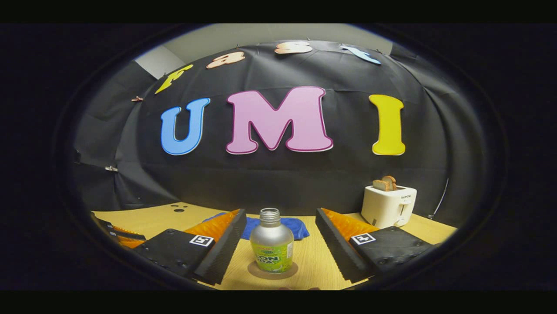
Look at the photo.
### Checking: how far is pixel (209, 223) from my camera right now? Answer in cm. Reply in plain English.
Close to 10.2 centimeters.

### please estimate depth for pixel (383, 197)
Answer in cm. Reply in plain English.
Approximately 30.4 centimeters.

### Estimate the distance that separates pixel (175, 188) and pixel (309, 209). Answer in cm. Reply in plain English.
Around 63.5 centimeters, point to point.

### Estimate the distance between the camera and pixel (309, 209). Answer in cm. Reply in plain English.
Pixel (309, 209) sits about 50.2 centimeters away.

